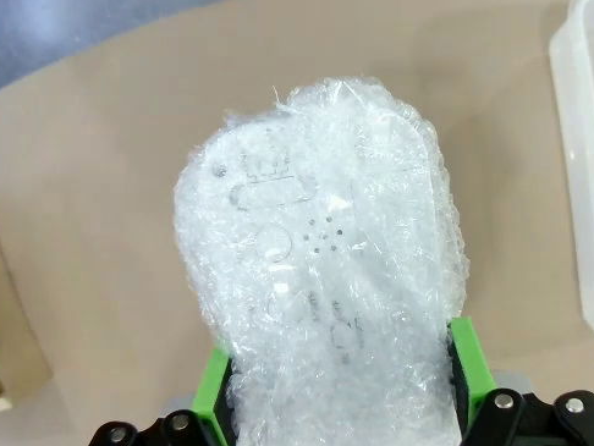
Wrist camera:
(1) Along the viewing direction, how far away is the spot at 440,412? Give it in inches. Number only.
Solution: 4.9
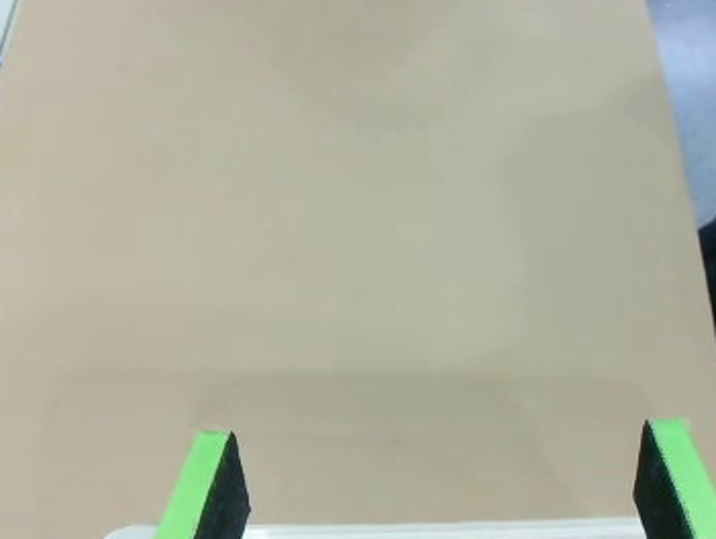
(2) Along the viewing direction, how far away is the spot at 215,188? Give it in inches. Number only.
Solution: 22.1
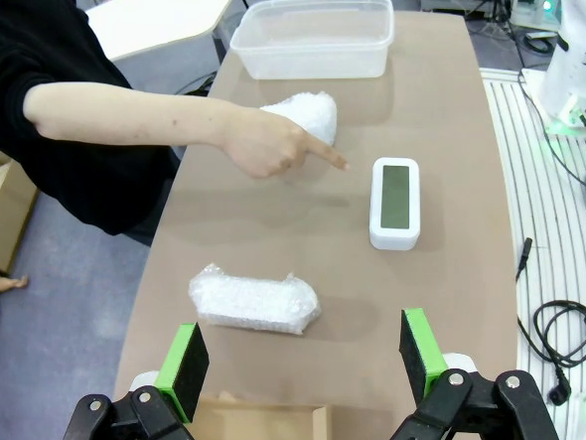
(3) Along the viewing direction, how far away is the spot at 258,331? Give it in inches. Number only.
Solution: 19.7
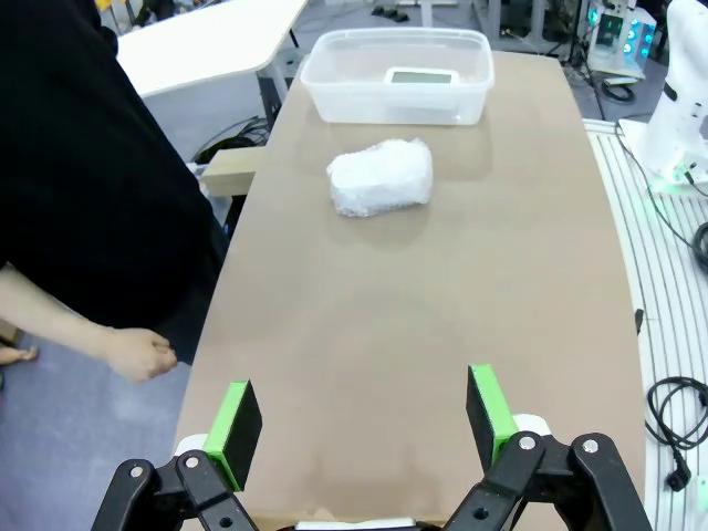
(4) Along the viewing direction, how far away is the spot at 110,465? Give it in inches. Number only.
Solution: 52.6
